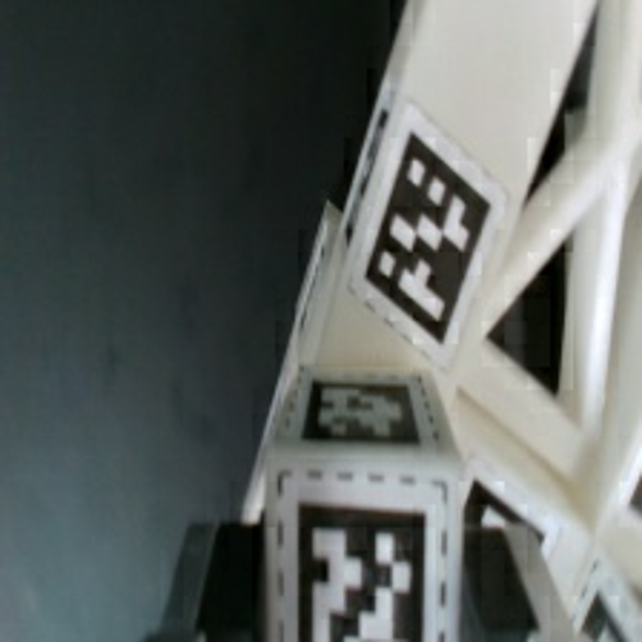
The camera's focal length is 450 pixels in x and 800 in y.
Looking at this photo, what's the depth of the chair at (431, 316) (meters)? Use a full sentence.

The z-distance from the camera to the chair at (431, 316) is 0.103 m.

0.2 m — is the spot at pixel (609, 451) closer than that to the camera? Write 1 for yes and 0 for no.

1

